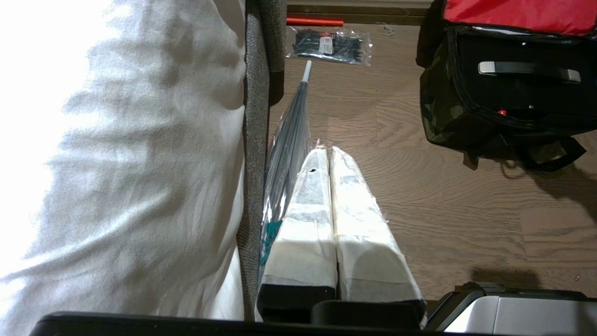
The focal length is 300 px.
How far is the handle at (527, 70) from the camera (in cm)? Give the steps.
Real size ≈ 20.2 cm
Endpoints: (478, 65), (580, 76)
Size in the image = sqrt((580 - 478)^2 + (76 - 65)^2) = 103 px
Depth = focal length * real size / size in the image = 300 * 20.2 / 103 = 58.8 cm
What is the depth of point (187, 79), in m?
0.223
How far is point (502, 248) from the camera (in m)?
0.666
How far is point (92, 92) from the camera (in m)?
0.145
